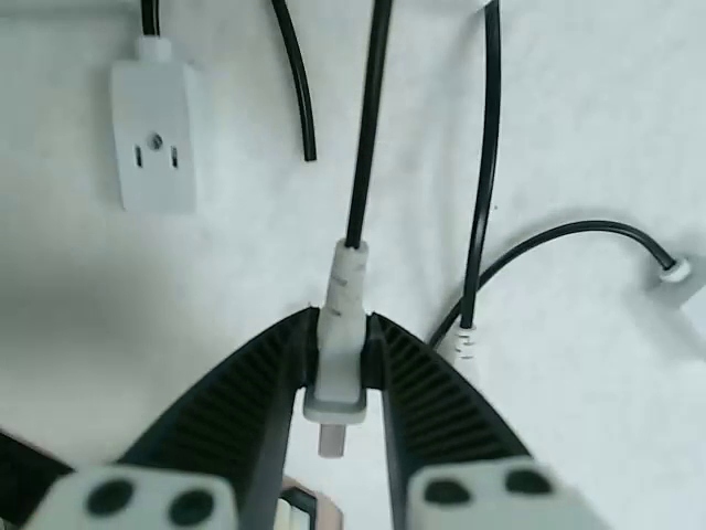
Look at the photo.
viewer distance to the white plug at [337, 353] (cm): 13
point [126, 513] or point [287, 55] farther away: point [287, 55]
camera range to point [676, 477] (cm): 24
